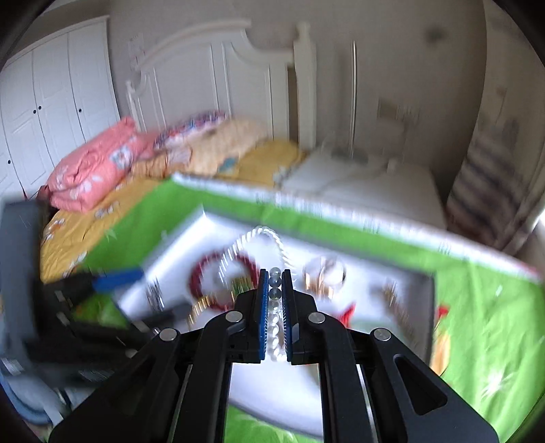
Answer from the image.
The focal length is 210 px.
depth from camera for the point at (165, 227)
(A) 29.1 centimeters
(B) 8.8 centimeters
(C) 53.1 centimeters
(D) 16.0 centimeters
(A)
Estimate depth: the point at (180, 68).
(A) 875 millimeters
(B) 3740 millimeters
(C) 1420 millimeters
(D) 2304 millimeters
(A)
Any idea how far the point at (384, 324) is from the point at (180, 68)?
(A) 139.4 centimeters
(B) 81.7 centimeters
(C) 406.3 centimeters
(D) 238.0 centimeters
(A)
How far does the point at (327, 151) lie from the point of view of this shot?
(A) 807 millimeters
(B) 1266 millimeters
(A)
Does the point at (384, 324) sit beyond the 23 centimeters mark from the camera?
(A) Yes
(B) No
(B)
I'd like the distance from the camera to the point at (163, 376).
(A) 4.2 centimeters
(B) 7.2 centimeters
(A)
